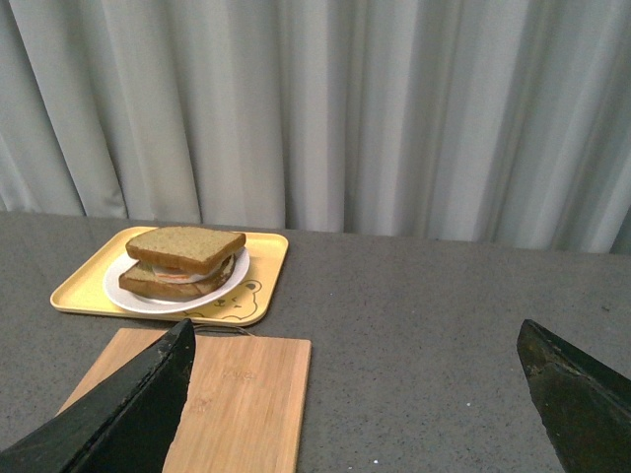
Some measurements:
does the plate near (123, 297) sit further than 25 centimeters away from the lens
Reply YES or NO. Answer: YES.
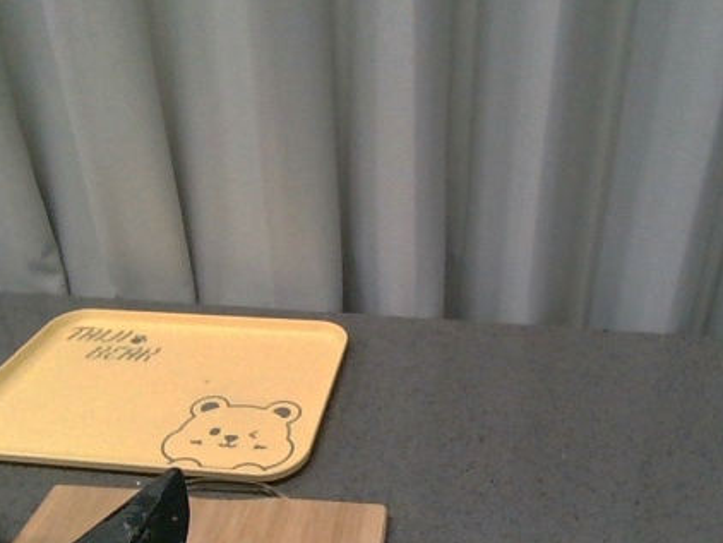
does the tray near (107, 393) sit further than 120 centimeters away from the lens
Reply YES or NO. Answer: NO.
